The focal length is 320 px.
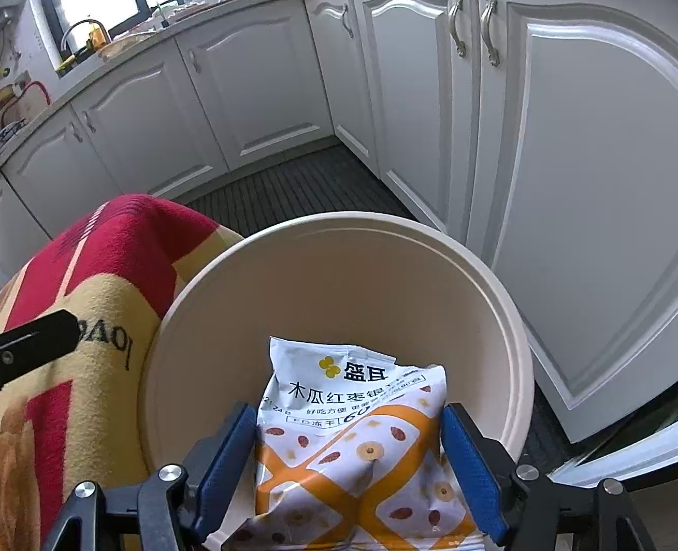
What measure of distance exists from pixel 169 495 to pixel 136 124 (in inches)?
51.89

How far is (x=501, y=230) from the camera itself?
19.24 inches

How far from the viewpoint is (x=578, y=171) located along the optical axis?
281mm

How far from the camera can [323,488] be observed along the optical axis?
0.253 feet

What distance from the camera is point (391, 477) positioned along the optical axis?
8.3cm

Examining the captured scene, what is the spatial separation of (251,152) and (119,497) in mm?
1343

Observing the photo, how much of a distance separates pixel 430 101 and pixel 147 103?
3.284 ft

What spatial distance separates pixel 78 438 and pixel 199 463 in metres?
0.104

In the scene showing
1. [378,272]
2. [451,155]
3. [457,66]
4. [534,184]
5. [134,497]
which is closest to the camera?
[134,497]

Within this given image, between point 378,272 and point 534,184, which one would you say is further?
point 534,184

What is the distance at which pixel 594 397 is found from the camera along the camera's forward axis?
33.7cm

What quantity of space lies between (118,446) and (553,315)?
53.8 centimetres

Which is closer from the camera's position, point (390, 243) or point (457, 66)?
point (390, 243)

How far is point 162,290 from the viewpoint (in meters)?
0.245

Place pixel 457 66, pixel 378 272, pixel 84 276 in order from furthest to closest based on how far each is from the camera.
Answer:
pixel 457 66 > pixel 378 272 > pixel 84 276

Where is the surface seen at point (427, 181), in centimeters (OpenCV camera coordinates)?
(19.8, -21.9, 69.2)

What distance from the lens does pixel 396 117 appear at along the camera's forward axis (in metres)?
0.698

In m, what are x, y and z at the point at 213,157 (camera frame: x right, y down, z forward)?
(-0.508, -0.500, 1.185)

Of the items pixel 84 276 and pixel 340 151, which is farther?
pixel 340 151

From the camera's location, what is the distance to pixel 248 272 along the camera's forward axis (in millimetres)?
276

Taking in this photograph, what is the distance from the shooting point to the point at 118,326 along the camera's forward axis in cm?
16.9

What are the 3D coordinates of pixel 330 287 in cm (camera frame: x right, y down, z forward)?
(-0.9, 1.2, 31.2)

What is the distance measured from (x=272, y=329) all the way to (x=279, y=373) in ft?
0.677
